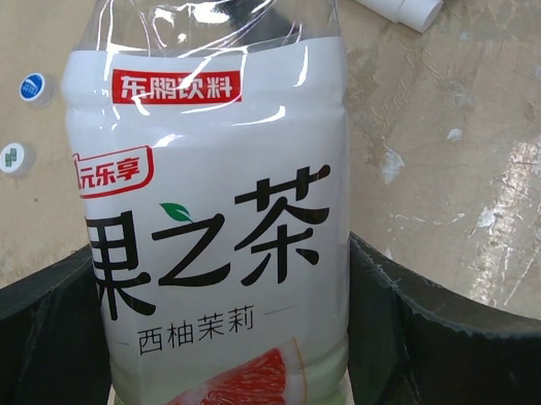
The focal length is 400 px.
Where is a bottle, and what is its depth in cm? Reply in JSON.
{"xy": [204, 77], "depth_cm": 8.4}
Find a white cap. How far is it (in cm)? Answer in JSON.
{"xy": [17, 159], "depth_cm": 36.1}
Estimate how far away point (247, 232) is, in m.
0.090
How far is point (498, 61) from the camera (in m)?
0.281
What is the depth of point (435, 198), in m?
0.268
